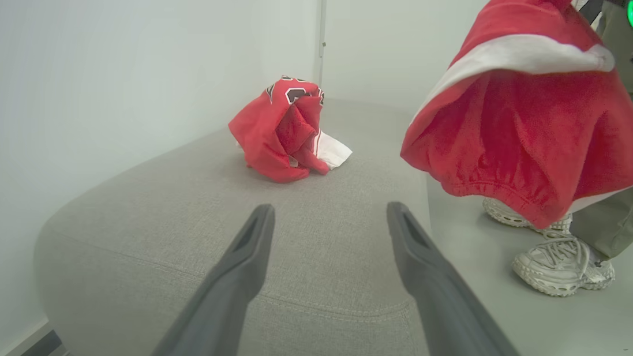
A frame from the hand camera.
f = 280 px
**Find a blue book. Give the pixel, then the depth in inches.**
no blue book in view

